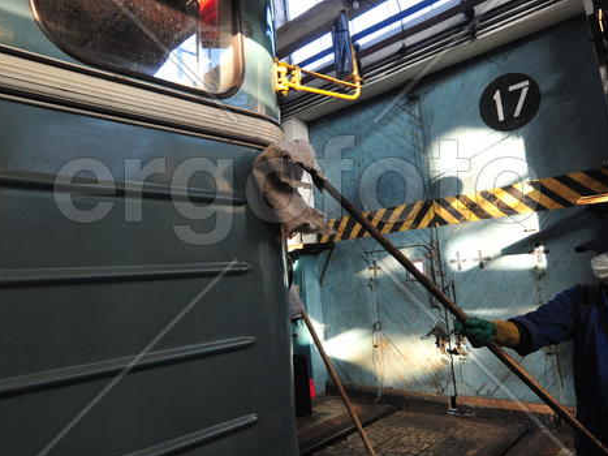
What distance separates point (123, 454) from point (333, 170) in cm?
642

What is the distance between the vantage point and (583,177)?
4831 millimetres

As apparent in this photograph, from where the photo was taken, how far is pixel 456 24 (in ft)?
17.4

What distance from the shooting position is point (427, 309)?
20.6ft

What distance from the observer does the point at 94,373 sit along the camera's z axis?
4.25ft

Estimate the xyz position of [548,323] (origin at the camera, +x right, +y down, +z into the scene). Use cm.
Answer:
(122, 46, 225)

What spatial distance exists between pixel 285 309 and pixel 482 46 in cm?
503

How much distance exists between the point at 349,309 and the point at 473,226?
246 centimetres

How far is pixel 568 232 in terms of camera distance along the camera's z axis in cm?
494

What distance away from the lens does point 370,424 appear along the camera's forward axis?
550 centimetres

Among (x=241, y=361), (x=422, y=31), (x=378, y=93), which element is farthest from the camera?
(x=378, y=93)

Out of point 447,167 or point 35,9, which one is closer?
point 35,9

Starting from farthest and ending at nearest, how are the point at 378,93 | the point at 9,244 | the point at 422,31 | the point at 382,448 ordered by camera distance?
1. the point at 378,93
2. the point at 422,31
3. the point at 382,448
4. the point at 9,244

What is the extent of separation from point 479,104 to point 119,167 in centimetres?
536

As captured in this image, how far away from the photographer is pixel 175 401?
147cm

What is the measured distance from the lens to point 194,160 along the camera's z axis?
5.31ft

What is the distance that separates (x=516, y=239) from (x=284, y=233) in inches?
172

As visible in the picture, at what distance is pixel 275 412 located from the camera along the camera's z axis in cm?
174

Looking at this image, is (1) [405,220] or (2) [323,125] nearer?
(1) [405,220]

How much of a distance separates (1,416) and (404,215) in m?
5.84

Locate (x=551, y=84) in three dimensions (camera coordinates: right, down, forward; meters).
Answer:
(2.94, -1.73, 5.09)

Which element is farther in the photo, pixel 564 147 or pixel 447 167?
pixel 447 167

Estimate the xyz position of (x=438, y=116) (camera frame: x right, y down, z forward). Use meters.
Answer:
(1.90, -1.60, 6.10)
